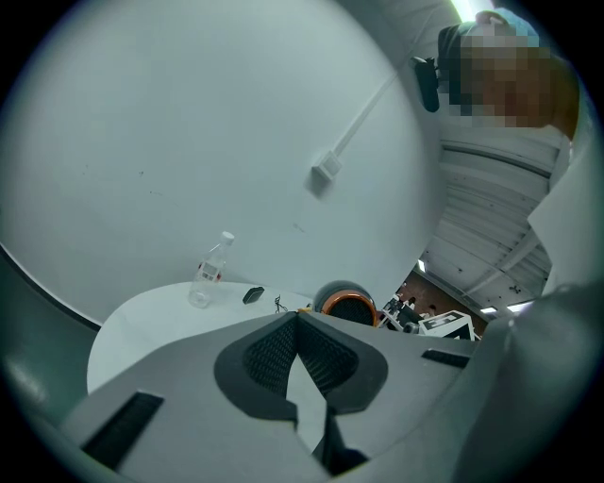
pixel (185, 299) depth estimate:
12.5 inches.
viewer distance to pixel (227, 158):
14.5 inches.
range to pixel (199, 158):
13.0 inches.
